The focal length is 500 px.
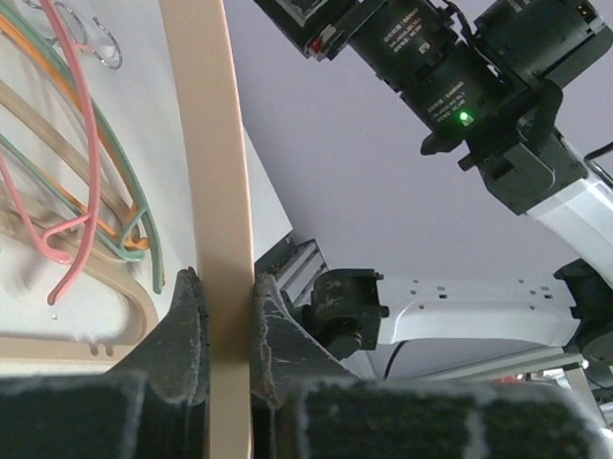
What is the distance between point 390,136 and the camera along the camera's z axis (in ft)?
2.666

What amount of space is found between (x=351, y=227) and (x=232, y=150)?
0.766 m

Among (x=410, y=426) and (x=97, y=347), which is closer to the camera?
(x=410, y=426)

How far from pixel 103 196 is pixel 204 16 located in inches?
14.71

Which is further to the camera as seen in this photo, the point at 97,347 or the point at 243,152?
the point at 97,347

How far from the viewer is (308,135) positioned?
84.1cm

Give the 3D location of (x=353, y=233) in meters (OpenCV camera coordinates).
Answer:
(0.078, 0.007, 0.869)

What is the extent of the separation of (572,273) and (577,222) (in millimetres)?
124

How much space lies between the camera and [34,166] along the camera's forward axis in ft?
1.198

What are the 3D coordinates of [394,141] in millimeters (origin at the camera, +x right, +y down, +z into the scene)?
(136, -141, 813)

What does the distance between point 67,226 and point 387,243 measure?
1.940 feet

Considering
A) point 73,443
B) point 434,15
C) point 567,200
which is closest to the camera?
point 73,443

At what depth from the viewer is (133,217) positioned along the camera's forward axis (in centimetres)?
44.4

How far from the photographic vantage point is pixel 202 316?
0.347 ft

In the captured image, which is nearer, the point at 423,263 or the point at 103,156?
the point at 103,156

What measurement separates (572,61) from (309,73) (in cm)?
52.1

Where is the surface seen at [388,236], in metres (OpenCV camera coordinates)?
(0.134, 0.012, 0.858)

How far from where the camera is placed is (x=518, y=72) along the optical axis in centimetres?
34.4

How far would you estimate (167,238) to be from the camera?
0.510m

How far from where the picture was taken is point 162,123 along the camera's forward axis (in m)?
0.578

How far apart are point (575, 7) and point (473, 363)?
0.638 metres

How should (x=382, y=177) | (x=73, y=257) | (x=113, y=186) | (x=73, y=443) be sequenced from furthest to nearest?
1. (x=382, y=177)
2. (x=113, y=186)
3. (x=73, y=257)
4. (x=73, y=443)

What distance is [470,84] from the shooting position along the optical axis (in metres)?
0.357
